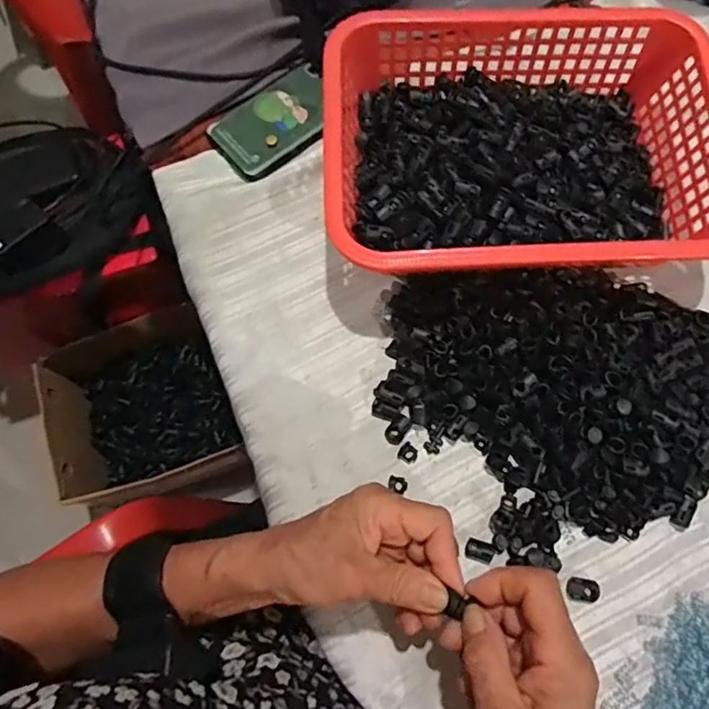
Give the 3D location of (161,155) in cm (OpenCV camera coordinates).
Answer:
(-16.9, -17.5, 50.7)

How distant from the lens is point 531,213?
416 millimetres

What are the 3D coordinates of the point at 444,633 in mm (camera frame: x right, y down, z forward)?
(50, 153, 304)

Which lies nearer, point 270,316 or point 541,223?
point 541,223

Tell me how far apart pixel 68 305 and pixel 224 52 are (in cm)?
38.7

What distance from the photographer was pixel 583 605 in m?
0.370

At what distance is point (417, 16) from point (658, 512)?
417 millimetres

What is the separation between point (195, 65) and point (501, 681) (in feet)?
1.797

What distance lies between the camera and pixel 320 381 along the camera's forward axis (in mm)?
438

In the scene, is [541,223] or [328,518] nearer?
[328,518]

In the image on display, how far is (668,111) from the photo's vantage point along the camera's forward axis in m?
0.444

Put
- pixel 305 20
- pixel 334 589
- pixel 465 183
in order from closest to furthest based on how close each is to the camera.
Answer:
pixel 334 589 < pixel 465 183 < pixel 305 20

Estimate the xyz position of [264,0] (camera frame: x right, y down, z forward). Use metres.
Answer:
(-0.086, -0.346, 0.552)

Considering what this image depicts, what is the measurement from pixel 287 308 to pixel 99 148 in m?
0.462

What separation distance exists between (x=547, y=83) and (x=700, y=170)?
14.9 cm

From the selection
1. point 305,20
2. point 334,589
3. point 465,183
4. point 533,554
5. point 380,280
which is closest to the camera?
point 334,589

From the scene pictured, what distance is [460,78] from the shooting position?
47.0 cm

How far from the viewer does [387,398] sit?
408 mm

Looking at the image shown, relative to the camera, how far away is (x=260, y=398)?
43.5cm

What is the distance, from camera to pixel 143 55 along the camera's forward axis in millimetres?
533

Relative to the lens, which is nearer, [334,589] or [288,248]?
[334,589]

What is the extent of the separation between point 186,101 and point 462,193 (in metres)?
0.285

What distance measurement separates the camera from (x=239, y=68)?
0.528 metres
